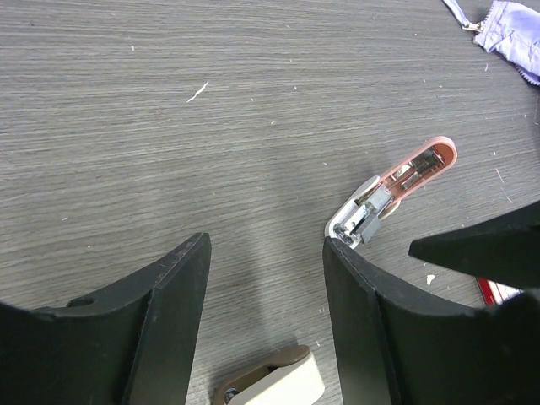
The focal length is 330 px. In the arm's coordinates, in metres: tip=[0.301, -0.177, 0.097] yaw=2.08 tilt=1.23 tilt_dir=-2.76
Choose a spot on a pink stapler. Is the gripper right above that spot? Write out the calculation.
Pink stapler: pixel (355, 224)
Going straight down, the gripper lands at: (226, 266)
Offset right in the image ≈ 0.095 m
Offset up in the image ≈ 0.034 m
Image right, in the arm's axes = (cos(yaw), sin(yaw)) = (cos(2.08), sin(2.08)) = (-0.487, 0.873)
Image up, in the arm's axes = (-sin(yaw), cos(yaw)) = (-0.873, -0.487)
Move = offset right × image right + offset up × image up = 0.095 × (-0.487, 0.873) + 0.034 × (-0.873, -0.487) = (-0.076, 0.066) m
Target = tip + move = (0.301, -0.177) + (-0.076, 0.066) = (0.225, -0.111) m
Length of the move = √((-0.076)² + 0.066²) = 0.101 m
Lined up (within 0.02 m)? 0.101 ≥ 0.02, so no
